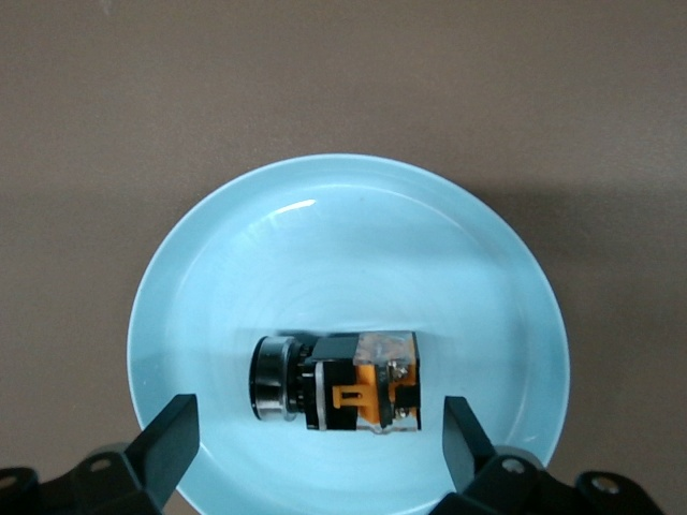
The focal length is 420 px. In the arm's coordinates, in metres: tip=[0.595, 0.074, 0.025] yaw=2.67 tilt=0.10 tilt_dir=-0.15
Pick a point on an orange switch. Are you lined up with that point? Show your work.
Orange switch: at (338, 383)
Where the gripper would land: (320, 419)
Offset right in the image ≈ 0.008 m
Offset up in the image ≈ 0.018 m
Image right, in the arm's axes = (cos(yaw), sin(yaw)) = (cos(2.67), sin(2.67)) = (-0.891, 0.454)
Image up, in the arm's axes = (-sin(yaw), cos(yaw)) = (-0.454, -0.891)
Move = offset right · image right + offset up · image up = 0.008 · (-0.891, 0.454) + 0.018 · (-0.454, -0.891) = (-0.015, -0.012) m
Goal = tip + move = (0.595, 0.074) + (-0.015, -0.012) = (0.580, 0.062) m
Distance to move = √((-0.015)² + (-0.012)²) = 0.019 m
Lined up (within 0.02 m)? 0.019 < 0.02, so yes
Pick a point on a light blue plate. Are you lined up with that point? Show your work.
Light blue plate: at (215, 268)
Where the gripper would land: (320, 419)
Offset right in the image ≈ -0.048 m
Offset up in the image ≈ 0.057 m
Image right, in the arm's axes = (cos(yaw), sin(yaw)) = (cos(2.67), sin(2.67)) = (-0.891, 0.454)
Image up, in the arm's axes = (-sin(yaw), cos(yaw)) = (-0.454, -0.891)
Move = offset right · image right + offset up · image up = -0.048 · (-0.891, 0.454) + 0.057 · (-0.454, -0.891) = (0.017, -0.073) m
Goal = tip + move = (0.595, 0.074) + (0.017, -0.073) = (0.612, 0.001) m
Distance to move = √(0.017² + (-0.073)²) = 0.075 m
Lined up (within 0.02 m)? 0.075 ≥ 0.02, so no
